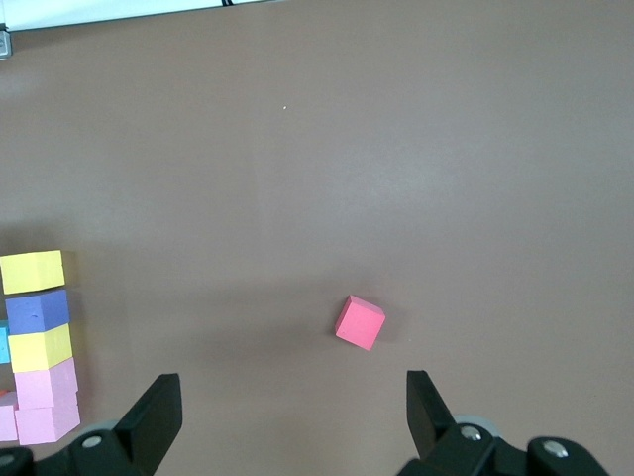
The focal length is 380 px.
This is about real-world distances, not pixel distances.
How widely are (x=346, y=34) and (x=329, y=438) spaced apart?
69.1 centimetres

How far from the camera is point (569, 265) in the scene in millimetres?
633

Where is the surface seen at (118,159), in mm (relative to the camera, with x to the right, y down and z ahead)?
(-350, -140, 663)

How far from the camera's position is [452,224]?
640 millimetres

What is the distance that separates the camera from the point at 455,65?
627 millimetres

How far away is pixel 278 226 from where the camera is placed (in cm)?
65.5

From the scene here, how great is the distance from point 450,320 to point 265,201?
1.221 feet

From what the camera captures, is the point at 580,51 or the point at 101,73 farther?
the point at 101,73

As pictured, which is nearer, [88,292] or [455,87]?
[455,87]

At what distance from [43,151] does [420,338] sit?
73.5 centimetres

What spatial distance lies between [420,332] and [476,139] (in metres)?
0.337

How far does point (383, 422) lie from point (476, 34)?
26.44 inches

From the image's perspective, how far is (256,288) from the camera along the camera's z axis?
66.2 cm

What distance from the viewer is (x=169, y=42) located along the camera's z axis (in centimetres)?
64.9

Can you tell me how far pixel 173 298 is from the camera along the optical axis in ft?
2.199

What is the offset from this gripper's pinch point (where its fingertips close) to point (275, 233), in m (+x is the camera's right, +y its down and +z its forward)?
(-0.063, -0.070, 0.492)

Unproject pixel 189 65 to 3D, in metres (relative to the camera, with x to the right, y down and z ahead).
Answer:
(-0.221, -0.296, 0.649)

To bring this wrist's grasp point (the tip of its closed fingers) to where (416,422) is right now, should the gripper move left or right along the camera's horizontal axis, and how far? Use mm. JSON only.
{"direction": "right", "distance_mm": 47}

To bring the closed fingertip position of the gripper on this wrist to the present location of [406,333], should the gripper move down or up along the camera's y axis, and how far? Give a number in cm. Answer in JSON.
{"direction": "down", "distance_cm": 10.1}

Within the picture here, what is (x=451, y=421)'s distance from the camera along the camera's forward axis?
0.373 feet

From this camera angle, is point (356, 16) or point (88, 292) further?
point (88, 292)

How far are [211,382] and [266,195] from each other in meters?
0.342

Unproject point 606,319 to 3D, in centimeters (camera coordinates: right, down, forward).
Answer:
(48.0, 13.4, 63.4)

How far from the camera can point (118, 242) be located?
0.671m

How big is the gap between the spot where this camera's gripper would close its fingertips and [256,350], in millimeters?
530
